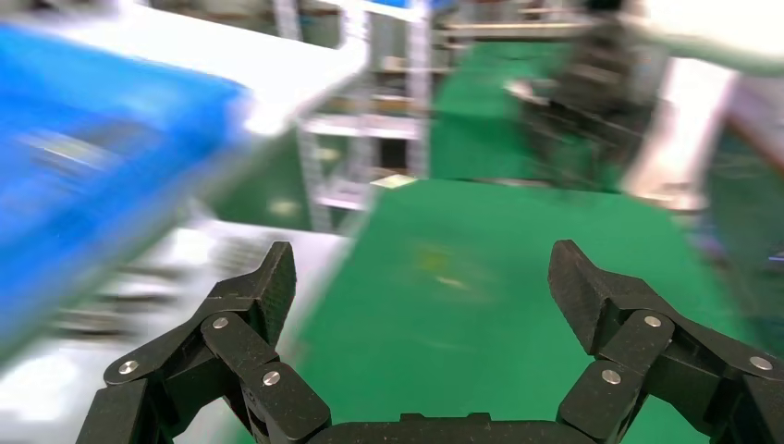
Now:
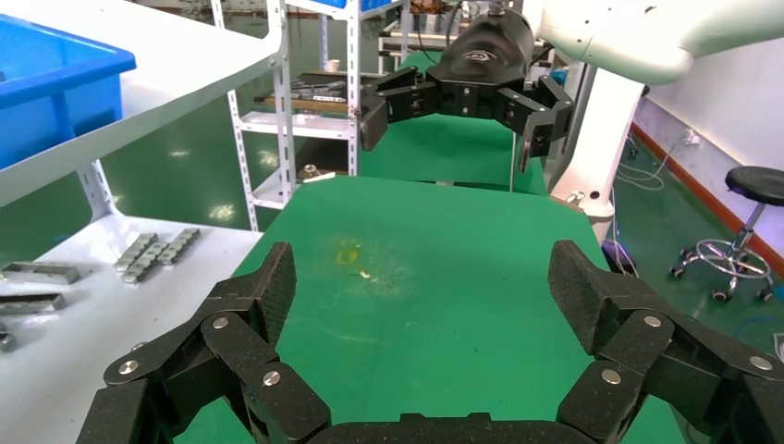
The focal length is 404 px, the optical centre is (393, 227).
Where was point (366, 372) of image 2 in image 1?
[458, 383]
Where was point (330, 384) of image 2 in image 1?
[424, 394]
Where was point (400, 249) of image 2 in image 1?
[482, 255]
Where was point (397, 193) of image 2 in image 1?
[473, 196]
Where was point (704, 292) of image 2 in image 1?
out of view
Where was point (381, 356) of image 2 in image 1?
[472, 367]
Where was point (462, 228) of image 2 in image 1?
[545, 232]
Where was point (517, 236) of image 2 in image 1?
[605, 241]
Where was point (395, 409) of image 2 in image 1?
hidden
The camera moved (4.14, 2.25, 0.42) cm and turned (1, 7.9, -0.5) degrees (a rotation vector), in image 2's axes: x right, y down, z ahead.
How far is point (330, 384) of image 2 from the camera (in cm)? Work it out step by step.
Match in image 1: (424, 394)
Lens distortion: small
Without the rotation = (424, 394) rotated by (-1, -7.9, 0.5) degrees = (367, 402)
Disparity in x = 367 - 330 = 37 px
Pixels from centre = 367 - 393 = -26 px
Depth = (focal length * move right - pixels from centre * move ahead) / disparity = (404 * 4.14 - (-26) * 0.42) / 37 = (1672.56 - (-10.92)) / 37 = 1683.48 / 37 = 45.5 cm
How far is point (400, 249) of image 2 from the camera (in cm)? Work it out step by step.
Match in image 1: (482, 255)
Lens distortion: small
Without the rotation = (482, 255) rotated by (-1, -7.9, 0.5) degrees = (425, 262)
Disparity in x = 425 - 400 = 25 px
Pixels from centre = 425 - 393 = 32 px
Depth = (focal length * move right - pixels from centre * move ahead) / disparity = (404 * 4.14 - 32 * 0.42) / 25 = (1672.56 - 13.44) / 25 = 1659.12 / 25 = 66.4 cm
